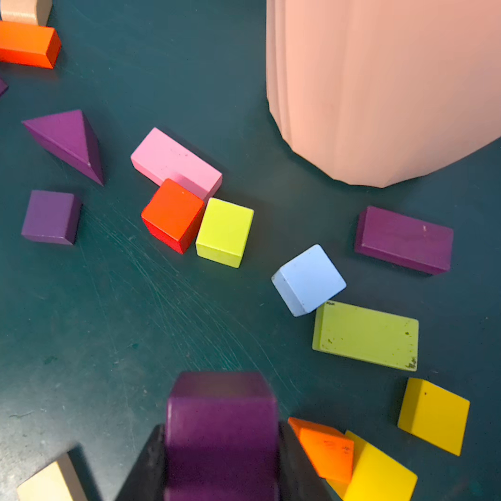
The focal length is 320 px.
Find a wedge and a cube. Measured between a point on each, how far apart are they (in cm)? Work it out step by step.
Wedge: at (68, 139), depth ≈ 20.8 cm
Cube: at (50, 217), depth ≈ 21.1 cm
Gap in the image plane ≈ 4.9 cm
Depth gap = 21.1 − 20.8 = 0.3 cm
Distance = √(gap in the image plane² + depth gap²) = √(4.9² + 0.3²) = 4.9 cm
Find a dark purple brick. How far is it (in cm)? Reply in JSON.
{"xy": [221, 434], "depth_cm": 8.2}
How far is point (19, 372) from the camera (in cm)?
20.2
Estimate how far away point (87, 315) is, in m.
0.211
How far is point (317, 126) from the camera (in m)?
0.195
